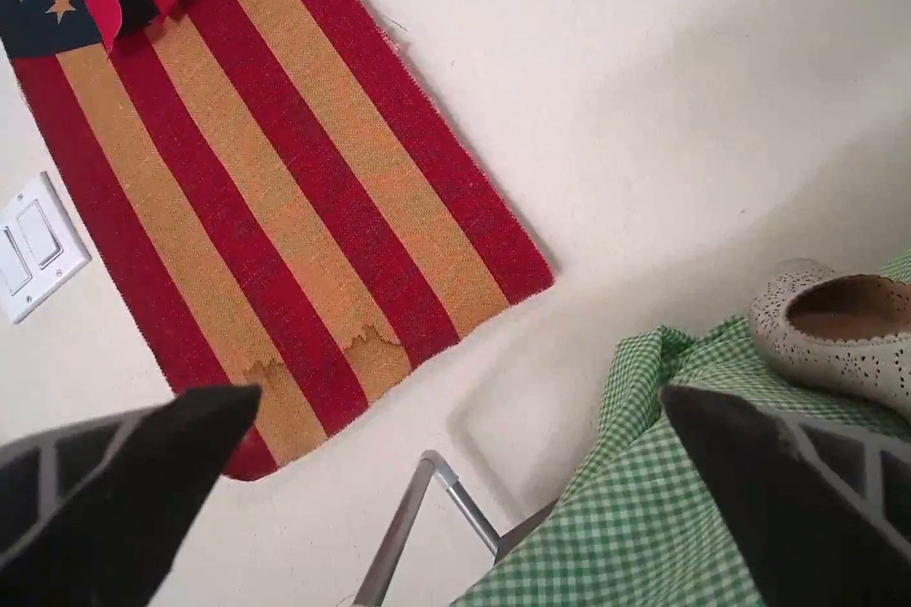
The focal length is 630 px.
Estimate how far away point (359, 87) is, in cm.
56.2
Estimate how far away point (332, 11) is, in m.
0.572
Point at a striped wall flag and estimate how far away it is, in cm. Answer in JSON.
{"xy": [301, 236], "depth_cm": 55.7}
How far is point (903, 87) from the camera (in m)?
0.504
